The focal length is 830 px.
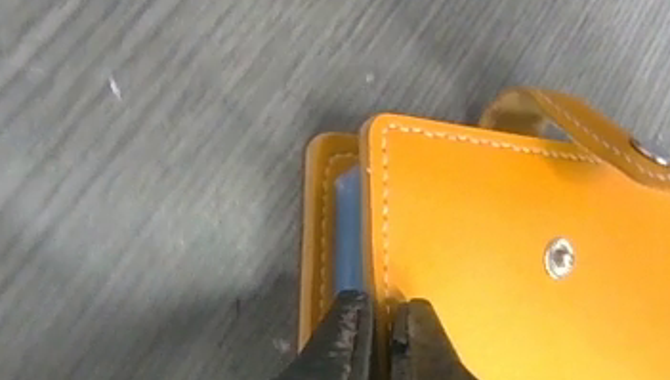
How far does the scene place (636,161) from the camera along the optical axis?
0.563 feet

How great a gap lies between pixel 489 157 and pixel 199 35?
59 mm

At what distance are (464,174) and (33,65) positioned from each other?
3.03 inches

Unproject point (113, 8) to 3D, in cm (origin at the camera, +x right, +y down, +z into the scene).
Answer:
(-3.6, -2.9, 13.7)

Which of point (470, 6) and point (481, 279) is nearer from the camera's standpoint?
point (481, 279)

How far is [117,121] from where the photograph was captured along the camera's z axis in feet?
0.451

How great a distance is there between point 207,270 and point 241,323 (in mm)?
12

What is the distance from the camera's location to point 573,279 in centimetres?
17.4

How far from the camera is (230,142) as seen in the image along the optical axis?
14.9 centimetres

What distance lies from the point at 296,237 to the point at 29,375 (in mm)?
53

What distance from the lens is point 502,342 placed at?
163 millimetres

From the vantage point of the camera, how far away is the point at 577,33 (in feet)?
0.676

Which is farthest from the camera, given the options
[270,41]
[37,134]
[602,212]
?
[602,212]

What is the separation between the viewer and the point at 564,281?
0.172 m

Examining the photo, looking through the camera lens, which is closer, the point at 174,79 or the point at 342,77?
the point at 174,79

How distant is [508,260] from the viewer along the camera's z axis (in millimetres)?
163

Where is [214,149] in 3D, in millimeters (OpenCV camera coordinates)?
(-21, -7, 148)

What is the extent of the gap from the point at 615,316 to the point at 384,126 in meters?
0.076

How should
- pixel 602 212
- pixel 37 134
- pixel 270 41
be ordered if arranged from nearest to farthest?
1. pixel 37 134
2. pixel 270 41
3. pixel 602 212

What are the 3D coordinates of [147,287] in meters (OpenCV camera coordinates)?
(-0.031, 0.016, 0.140)

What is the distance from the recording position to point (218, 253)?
0.485 feet
